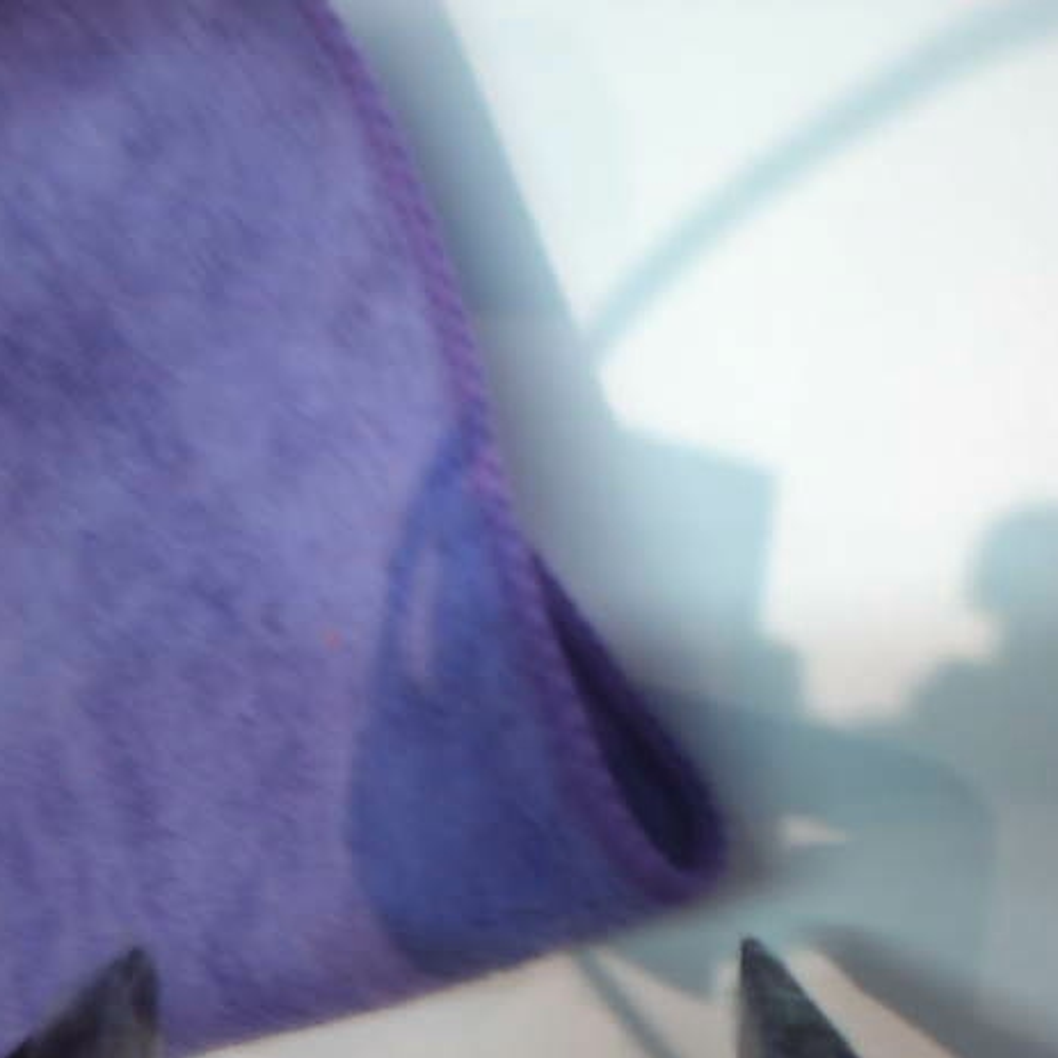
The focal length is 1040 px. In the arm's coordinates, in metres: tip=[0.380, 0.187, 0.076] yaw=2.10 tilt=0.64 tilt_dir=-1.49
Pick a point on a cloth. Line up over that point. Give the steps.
Cloth: pixel (202, 668)
Going straight down, the gripper lands at: (593, 831)
Offset right in the picture ≈ -0.064 m
Offset up in the picture ≈ 0.003 m
Picture right, in the arm's axes = (cos(yaw), sin(yaw)) = (cos(2.10), sin(2.10)) = (-0.505, 0.863)
Picture up, in the arm's axes = (-sin(yaw), cos(yaw)) = (-0.863, -0.505)
Move = offset right × picture right + offset up × picture up = -0.064 × (-0.505, 0.863) + 0.003 × (-0.863, -0.505) = (0.030, -0.057) m
Target = tip + move = (0.380, 0.187) + (0.030, -0.057) = (0.410, 0.130) m
Distance to move = √(0.030² + (-0.057)²) = 0.064 m
Lined up to begin with (within 0.02 m)? 0.064 ≥ 0.02, so no
